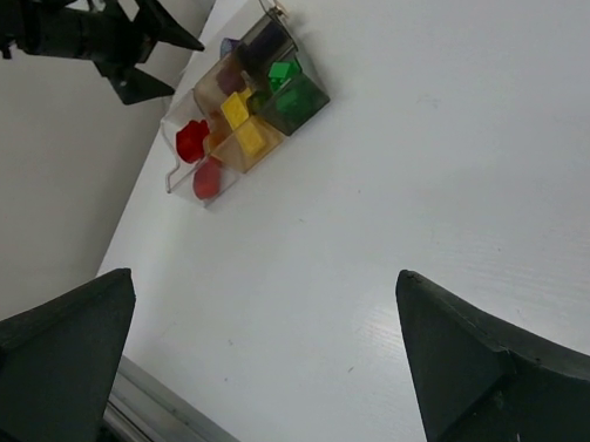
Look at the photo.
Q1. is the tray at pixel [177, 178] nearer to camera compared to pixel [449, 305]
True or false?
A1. false

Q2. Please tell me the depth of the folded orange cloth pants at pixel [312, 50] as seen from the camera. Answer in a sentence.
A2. The camera can't see the folded orange cloth pants from here.

